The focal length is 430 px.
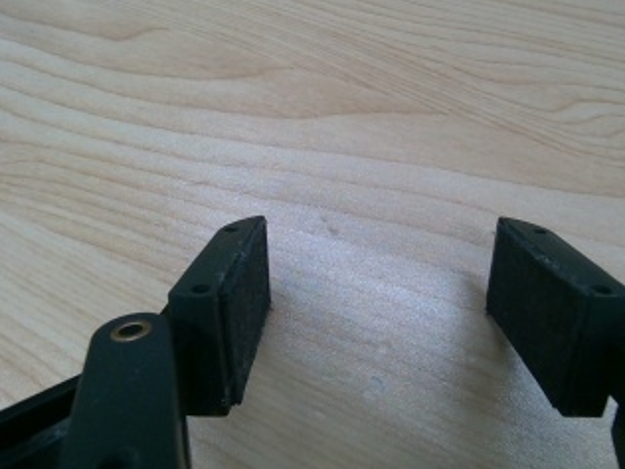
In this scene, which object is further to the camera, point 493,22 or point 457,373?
point 493,22

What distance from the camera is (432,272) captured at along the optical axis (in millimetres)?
114

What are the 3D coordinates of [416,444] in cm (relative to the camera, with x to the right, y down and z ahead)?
(2.4, 4.8, 9.5)

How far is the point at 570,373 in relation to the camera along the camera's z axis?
0.07m

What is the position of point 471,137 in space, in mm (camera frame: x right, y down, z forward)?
(51, -31, 133)

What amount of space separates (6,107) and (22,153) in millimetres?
22

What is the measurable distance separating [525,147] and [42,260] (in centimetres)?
14.5

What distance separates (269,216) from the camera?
125mm

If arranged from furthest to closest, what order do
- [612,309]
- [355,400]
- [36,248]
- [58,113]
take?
[58,113]
[36,248]
[355,400]
[612,309]

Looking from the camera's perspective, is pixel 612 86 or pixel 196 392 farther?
pixel 612 86

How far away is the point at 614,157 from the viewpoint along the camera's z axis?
0.414 feet

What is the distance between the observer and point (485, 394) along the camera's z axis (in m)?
0.10

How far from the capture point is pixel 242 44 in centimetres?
15.9

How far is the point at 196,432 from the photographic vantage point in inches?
3.87

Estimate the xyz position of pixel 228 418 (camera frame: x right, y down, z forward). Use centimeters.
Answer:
(-1.9, 4.3, 10.1)

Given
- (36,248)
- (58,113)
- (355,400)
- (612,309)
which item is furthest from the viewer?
(58,113)

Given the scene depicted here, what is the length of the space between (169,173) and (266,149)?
0.03 metres

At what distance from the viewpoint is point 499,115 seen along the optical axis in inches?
5.37

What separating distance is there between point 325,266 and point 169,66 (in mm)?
95

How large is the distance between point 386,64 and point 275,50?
0.132ft

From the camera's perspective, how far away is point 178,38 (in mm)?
162

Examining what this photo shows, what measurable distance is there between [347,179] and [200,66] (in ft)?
0.23

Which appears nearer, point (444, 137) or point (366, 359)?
point (366, 359)
